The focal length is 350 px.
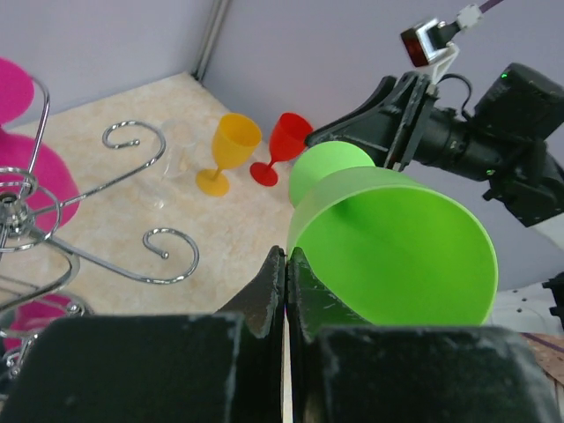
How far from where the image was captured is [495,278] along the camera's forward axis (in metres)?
0.129

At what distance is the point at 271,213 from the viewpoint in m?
0.781

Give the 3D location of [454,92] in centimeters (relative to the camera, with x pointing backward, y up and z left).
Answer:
(-67.3, 23.6, -33.1)

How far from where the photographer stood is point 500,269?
82.5 centimetres

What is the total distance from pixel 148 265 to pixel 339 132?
0.411m

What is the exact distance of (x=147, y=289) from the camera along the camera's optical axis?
22.11 inches

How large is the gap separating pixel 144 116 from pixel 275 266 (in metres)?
0.755

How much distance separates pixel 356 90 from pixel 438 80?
461mm

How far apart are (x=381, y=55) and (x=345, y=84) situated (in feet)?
0.327

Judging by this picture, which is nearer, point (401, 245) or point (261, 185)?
point (401, 245)

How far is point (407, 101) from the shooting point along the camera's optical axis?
0.326 m

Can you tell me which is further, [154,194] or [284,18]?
[284,18]

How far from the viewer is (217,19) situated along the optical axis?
0.842 metres

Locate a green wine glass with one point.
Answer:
[397,239]

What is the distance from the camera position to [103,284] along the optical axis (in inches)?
21.02

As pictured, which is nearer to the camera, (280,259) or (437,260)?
(280,259)

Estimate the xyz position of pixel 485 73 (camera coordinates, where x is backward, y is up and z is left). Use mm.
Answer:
(-632, 257, -369)

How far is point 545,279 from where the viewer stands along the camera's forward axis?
2.570 ft
